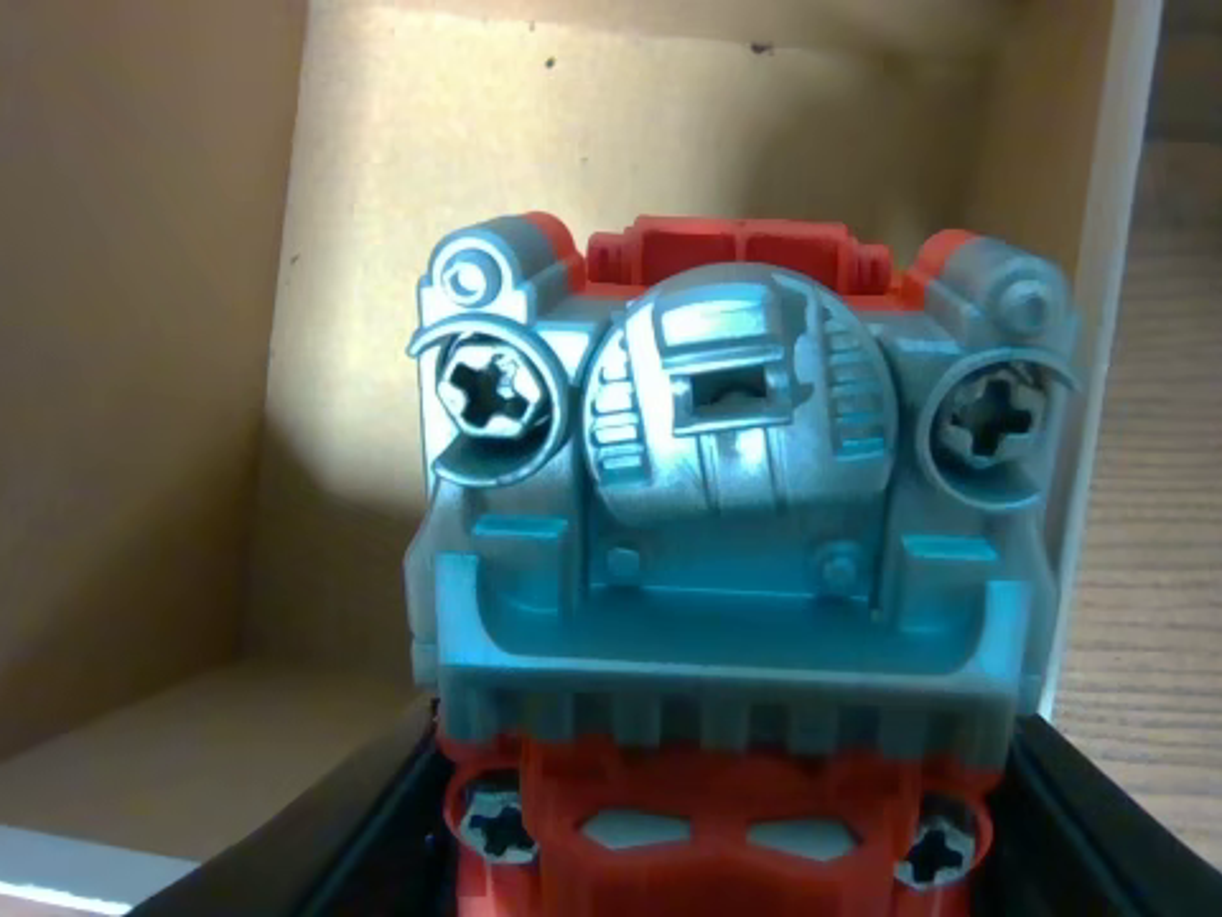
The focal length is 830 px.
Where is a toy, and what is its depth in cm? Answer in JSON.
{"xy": [729, 564], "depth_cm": 7.4}
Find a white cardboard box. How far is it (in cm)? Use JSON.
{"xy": [225, 154], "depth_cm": 19.1}
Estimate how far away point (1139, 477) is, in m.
0.210
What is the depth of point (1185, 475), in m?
0.209
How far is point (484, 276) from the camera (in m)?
0.070
